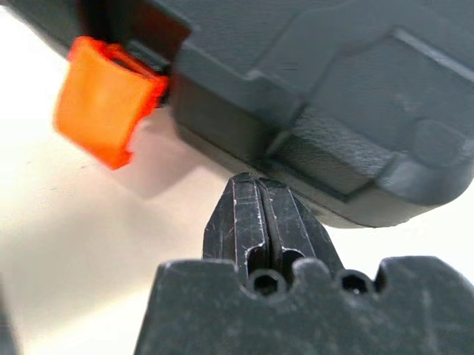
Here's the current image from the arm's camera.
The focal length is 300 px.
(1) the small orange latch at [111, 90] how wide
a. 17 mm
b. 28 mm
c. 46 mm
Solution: b
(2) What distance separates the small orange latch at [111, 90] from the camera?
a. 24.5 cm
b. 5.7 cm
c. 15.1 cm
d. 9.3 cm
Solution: d
